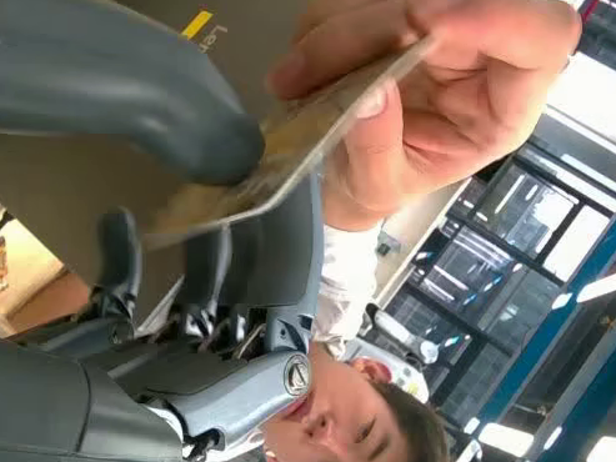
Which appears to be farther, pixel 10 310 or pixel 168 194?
pixel 10 310

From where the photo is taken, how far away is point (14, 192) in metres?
0.398

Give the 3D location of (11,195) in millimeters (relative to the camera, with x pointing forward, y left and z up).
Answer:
(399, 230, 28)

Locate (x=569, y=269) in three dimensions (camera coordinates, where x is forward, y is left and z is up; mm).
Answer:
(5159, -2382, -358)

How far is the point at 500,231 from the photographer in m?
5.161

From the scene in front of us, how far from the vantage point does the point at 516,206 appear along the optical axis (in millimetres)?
5166

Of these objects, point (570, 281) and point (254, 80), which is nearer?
point (254, 80)

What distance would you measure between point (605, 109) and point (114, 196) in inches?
226.32

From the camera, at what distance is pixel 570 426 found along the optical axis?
3797 millimetres

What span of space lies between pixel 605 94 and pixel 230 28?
5.665m

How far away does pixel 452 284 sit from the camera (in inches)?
202.23

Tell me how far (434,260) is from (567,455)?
77.32 inches

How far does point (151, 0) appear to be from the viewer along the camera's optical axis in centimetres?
46.0

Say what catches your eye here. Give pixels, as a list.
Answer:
- card (278, 172)

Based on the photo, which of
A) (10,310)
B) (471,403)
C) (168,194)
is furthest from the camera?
(471,403)

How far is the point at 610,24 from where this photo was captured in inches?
203.53

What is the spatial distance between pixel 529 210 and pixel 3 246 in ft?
16.999

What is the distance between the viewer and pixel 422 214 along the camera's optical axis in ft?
11.308
